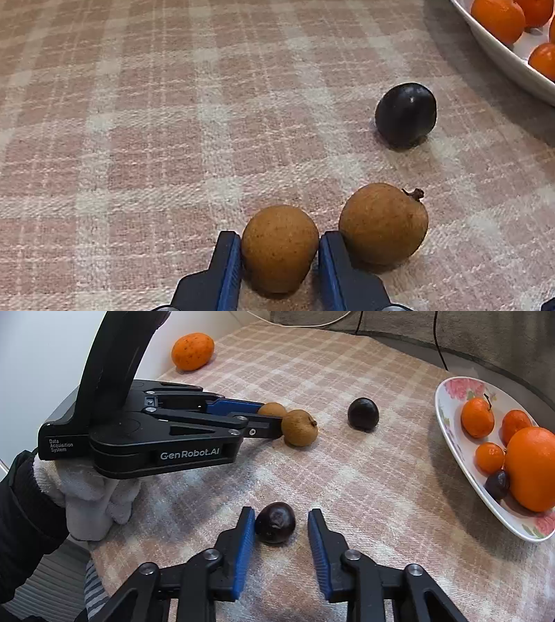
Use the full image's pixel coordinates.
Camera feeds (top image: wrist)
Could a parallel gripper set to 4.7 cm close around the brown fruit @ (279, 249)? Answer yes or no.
Yes.
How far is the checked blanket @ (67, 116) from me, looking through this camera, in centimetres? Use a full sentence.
The checked blanket @ (67, 116) appears at a camera distance of 15.1 cm.
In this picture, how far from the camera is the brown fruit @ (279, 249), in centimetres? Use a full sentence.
Relative to the camera, the brown fruit @ (279, 249) sits at a depth of 10.8 cm.
